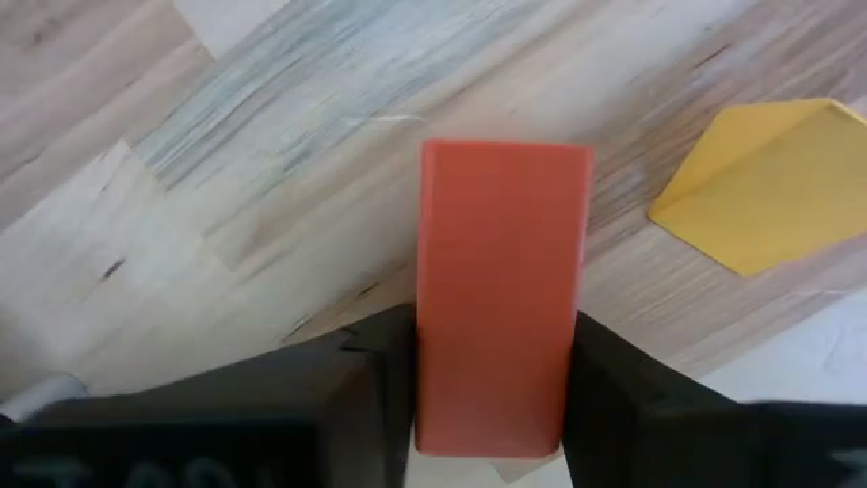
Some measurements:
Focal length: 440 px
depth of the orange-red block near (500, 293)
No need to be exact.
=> 9 centimetres.
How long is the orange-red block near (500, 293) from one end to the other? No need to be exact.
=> I make the orange-red block near (500, 293) about 6 centimetres.
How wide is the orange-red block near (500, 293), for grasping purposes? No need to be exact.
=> Somewhere near 3 centimetres.
